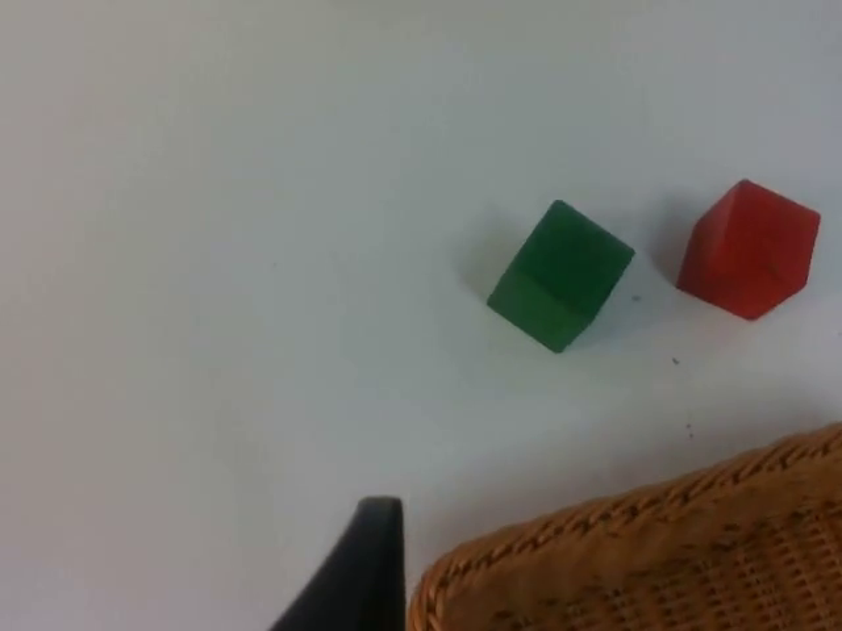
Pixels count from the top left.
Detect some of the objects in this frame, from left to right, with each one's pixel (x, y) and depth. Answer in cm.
green cube: [561, 278], 39.3 cm
brown wicker basket: [751, 540], 39.9 cm
red cube: [751, 251], 42.1 cm

